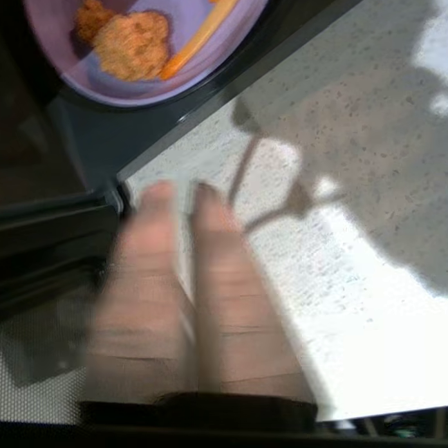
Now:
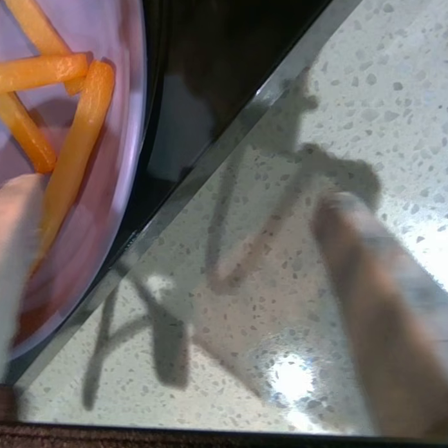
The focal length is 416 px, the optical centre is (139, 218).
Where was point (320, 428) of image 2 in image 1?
[320, 208]
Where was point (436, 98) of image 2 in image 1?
out of view
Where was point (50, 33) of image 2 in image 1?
out of view
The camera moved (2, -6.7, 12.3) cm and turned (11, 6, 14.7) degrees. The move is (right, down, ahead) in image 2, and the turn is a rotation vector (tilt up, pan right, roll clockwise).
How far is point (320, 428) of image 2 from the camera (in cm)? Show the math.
In image 1: (320, 208)
Lens distortion: small
Corrected for the turn = (320, 208) rotated by (-11, -6, -14.7) degrees = (273, 248)
Parallax in y = 248 - 428 = -180 px
Pixels from centre = 248 - 218 = 30 px
Depth = (focal length * move down - pixels from centre * move ahead) / parallax = (416 * (-6.7) - 30 * 12.3) / (-180) = (-2787.2 - 369) / (-180) = -3156.2 / (-180) = 17.5 cm
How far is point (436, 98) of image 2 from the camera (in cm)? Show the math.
In image 1: out of view, so can't triangulate
Depth by eye ≈ 14.1 cm
